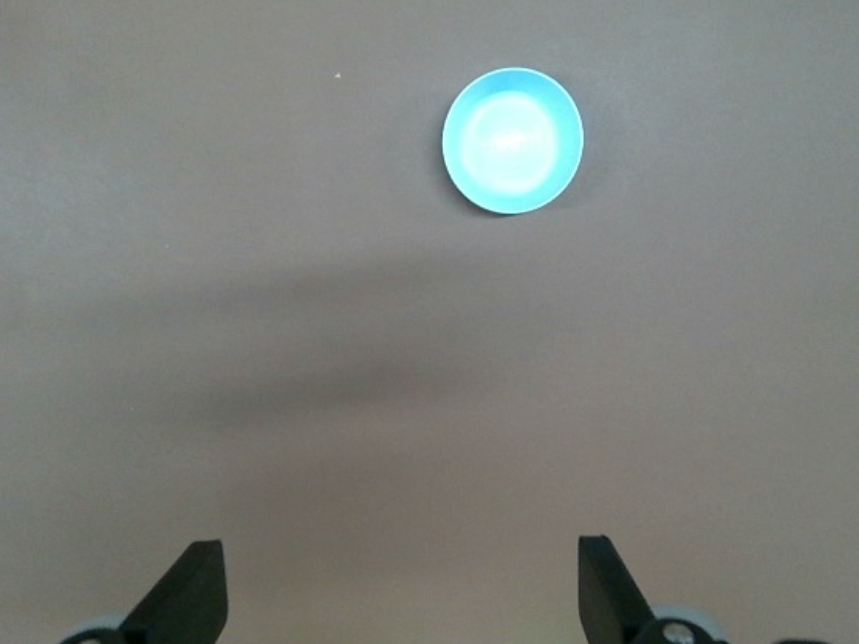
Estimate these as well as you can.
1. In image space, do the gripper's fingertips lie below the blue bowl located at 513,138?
yes
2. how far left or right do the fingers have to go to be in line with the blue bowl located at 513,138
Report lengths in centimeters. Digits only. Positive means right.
7.8
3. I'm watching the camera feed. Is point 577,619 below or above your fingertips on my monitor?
below
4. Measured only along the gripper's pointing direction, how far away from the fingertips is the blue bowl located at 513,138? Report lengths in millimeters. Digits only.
397
